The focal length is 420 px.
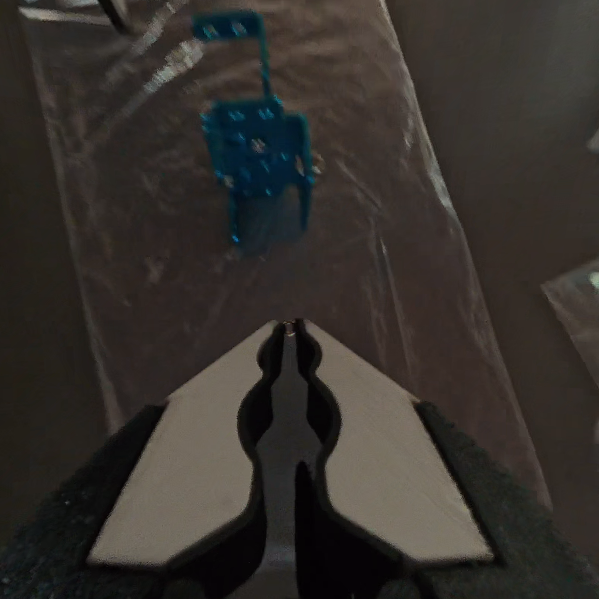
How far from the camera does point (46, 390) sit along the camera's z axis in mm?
176

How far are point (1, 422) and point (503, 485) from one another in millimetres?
195

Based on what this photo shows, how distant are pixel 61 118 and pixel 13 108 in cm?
2.4

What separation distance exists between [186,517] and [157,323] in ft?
0.434

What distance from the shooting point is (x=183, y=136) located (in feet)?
0.708

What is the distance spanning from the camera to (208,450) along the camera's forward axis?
0.079 meters

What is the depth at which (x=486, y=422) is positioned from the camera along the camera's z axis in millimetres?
174

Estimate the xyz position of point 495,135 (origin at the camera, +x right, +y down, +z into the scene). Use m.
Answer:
(0.094, -0.074, 0.218)

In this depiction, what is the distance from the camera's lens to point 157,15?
0.236m

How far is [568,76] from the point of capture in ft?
0.750

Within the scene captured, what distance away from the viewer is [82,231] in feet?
0.656

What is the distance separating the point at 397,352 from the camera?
0.183 m

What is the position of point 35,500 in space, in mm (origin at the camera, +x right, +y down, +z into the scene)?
(-111, 86, 161)

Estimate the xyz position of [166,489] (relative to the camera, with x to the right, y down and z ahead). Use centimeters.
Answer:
(-2.4, 3.5, 7.0)

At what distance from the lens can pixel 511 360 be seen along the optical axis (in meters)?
0.183
